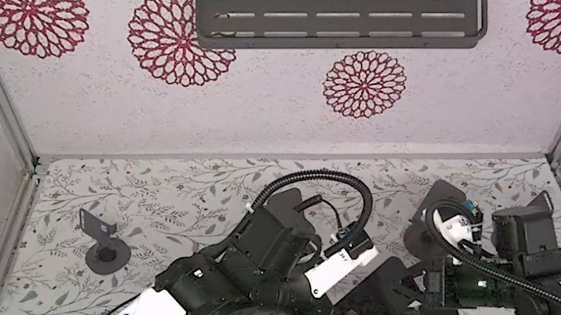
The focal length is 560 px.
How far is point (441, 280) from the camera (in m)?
0.69
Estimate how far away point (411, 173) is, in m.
1.22
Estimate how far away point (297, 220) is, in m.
0.59
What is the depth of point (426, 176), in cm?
121.4
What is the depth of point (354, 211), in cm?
115.2
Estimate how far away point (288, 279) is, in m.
0.63
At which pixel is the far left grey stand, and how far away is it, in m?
(110, 254), 1.064 m
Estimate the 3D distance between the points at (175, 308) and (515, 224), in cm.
39.8
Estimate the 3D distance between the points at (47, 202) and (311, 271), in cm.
73.4
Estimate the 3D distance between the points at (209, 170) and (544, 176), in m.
0.73
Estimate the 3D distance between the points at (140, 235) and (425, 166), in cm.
63.2
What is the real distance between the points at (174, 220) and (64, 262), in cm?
22.3
